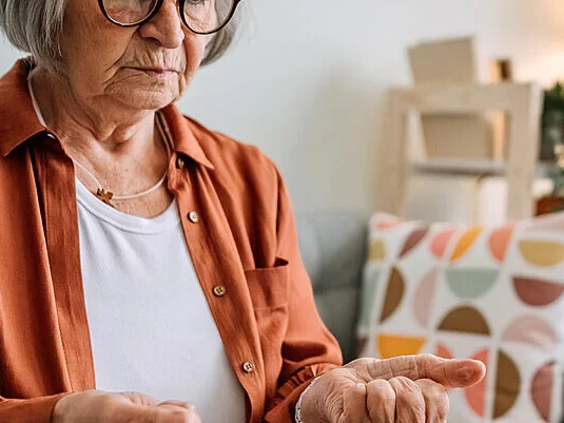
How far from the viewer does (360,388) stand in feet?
2.91

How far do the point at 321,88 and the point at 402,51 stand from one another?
0.29 m

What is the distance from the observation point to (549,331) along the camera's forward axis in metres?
1.55

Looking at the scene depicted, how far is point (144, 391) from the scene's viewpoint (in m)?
1.01

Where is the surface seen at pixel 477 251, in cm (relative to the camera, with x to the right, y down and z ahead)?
(33, 7, 166)

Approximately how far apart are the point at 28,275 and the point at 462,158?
52.3 inches

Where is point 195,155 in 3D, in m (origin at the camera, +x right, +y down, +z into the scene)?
(-0.09, -0.06, 1.12)

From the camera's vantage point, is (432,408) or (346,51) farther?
(346,51)

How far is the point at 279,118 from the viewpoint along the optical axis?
2044mm

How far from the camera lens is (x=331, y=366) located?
112 cm

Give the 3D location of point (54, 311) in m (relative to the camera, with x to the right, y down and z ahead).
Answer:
(-0.21, 0.09, 0.95)

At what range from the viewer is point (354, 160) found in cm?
222

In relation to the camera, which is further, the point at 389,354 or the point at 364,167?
the point at 364,167

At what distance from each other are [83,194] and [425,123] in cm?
128

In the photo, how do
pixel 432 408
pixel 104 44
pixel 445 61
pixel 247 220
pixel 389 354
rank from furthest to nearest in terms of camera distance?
1. pixel 445 61
2. pixel 389 354
3. pixel 247 220
4. pixel 104 44
5. pixel 432 408

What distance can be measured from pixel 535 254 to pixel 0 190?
94 cm

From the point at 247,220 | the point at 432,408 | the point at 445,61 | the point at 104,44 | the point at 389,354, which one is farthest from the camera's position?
the point at 445,61

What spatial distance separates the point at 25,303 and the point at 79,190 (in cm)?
13

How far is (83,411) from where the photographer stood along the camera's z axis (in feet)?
2.49

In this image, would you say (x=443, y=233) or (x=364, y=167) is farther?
(x=364, y=167)

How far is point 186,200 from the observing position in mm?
1090

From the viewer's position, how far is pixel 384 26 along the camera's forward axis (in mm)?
2239

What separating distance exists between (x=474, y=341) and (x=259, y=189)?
58 cm
